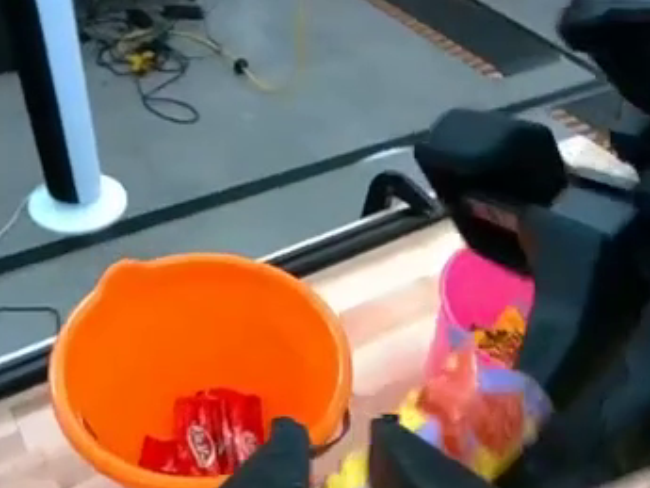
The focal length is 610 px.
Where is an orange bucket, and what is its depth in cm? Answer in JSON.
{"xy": [193, 323], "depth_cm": 41.8}
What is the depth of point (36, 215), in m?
1.851
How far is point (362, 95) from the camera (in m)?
2.510
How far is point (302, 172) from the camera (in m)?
2.133
